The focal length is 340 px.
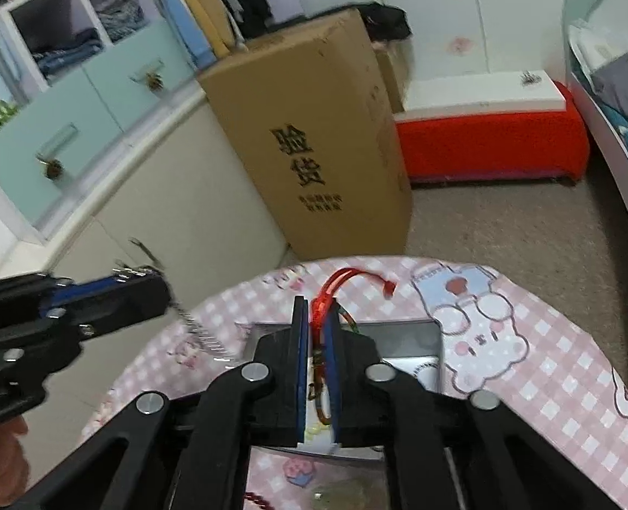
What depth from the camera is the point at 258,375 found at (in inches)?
3.15

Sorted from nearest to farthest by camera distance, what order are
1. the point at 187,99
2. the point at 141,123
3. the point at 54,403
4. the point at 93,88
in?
the point at 54,403, the point at 93,88, the point at 141,123, the point at 187,99

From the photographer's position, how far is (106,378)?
26.34 inches

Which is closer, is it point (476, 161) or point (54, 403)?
point (54, 403)

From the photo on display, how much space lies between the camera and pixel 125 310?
0.11 m

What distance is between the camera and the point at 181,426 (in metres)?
0.07

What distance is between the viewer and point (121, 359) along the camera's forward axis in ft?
2.33

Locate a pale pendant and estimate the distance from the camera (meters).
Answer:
[338, 496], 0.202 meters

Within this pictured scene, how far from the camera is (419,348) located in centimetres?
23.8

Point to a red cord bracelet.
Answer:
[340, 279]

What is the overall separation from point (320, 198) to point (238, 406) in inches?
40.33

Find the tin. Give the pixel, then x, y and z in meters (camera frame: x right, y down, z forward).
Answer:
(414, 337), at (0.070, 0.059, 0.224)

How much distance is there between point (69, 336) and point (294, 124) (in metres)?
0.86

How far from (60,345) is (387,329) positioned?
18.8 cm

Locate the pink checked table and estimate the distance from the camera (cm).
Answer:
(558, 376), 19.1 cm

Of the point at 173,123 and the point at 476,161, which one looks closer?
the point at 173,123

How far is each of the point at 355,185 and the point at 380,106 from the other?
10.18 inches

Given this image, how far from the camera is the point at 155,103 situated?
0.84 m

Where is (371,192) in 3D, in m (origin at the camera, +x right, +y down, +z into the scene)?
(0.175, -0.188, 1.003)

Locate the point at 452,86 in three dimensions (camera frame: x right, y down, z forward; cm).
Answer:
(55.6, -66.0, 114.0)

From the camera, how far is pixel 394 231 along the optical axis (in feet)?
3.64
